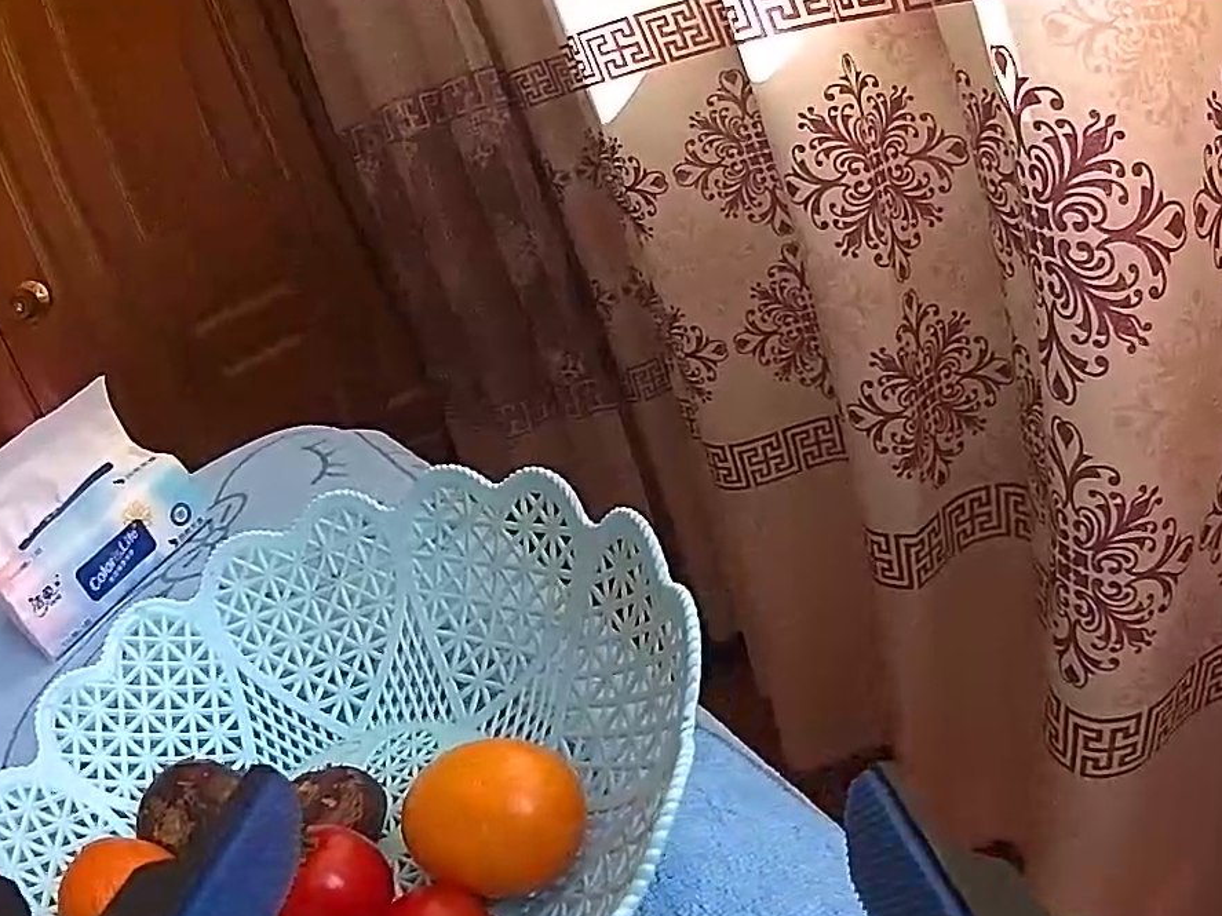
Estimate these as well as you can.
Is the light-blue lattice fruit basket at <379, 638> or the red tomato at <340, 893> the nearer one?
red tomato
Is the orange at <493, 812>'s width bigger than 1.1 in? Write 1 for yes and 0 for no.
1
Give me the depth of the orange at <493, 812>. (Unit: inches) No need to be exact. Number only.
7
